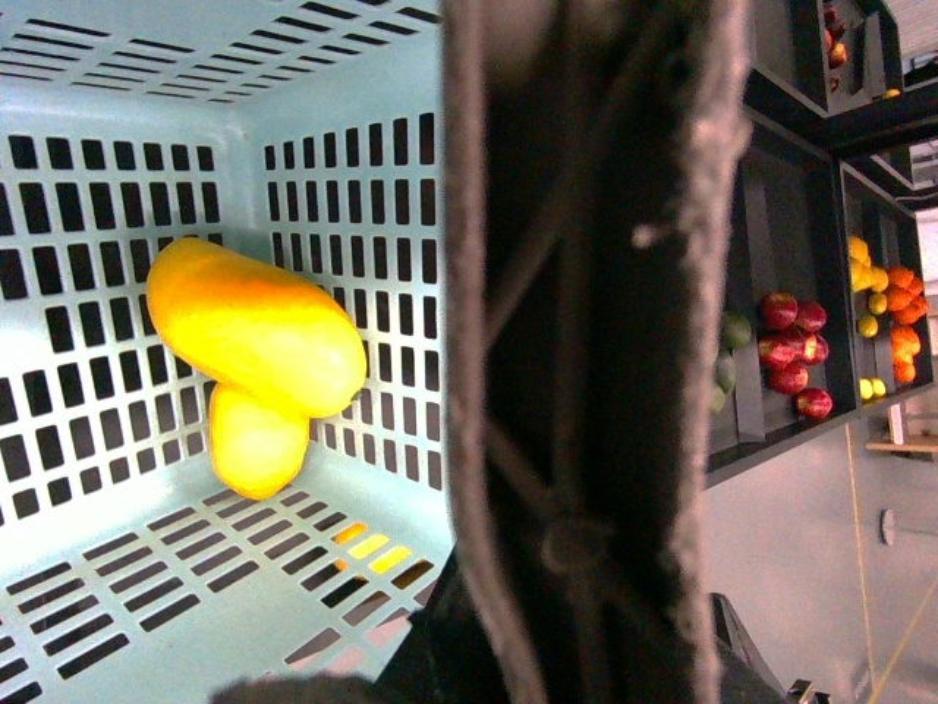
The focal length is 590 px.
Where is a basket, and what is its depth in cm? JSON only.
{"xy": [261, 128], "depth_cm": 29.7}
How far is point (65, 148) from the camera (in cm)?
25.3
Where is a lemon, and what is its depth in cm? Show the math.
Location: (258, 440)
Opposite edges: (210, 429), (300, 467)
Span in the image = sqrt((300 - 210)**2 + (467 - 429)**2) = 98 px
Actual span ~ 5.1 cm
Depth = focal length * actual span / span in the image = 590 * 5.1 / 98 = 30.7 cm
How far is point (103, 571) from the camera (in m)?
0.265
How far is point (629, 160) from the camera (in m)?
0.061
